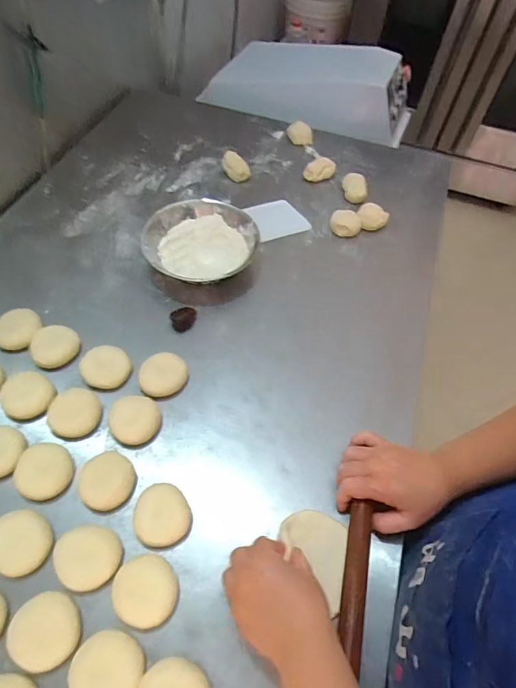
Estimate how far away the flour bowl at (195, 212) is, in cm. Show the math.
Endpoints: (140, 241), (259, 241)
Actual size ≈ 20.4 cm
Apparent size = 259 − 140 = 119 px
Focal length ≈ 420 px
Depth = focal length × actual size ÷ apparent size = 420 × 20.4 ÷ 119 = 72.0 cm
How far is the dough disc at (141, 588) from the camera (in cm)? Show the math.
Endpoints: (145, 554), (145, 631)
Actual size ≈ 8.1 cm
Apparent size = 631 − 554 = 77 px
Depth = focal length × actual size ÷ apparent size = 420 × 8.1 ÷ 77 = 44.2 cm
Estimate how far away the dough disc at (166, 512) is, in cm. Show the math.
Endpoints: (162, 482), (162, 549)
Actual size ≈ 7.7 cm
Apparent size = 549 − 482 = 67 px
Depth = focal length × actual size ÷ apparent size = 420 × 7.7 ÷ 67 = 48.3 cm
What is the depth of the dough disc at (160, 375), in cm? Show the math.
Endpoints: (138, 374), (189, 374)
Actual size ≈ 7.1 cm
Apparent size = 189 − 138 = 51 px
Depth = focal length × actual size ÷ apparent size = 420 × 7.1 ÷ 51 = 58.5 cm
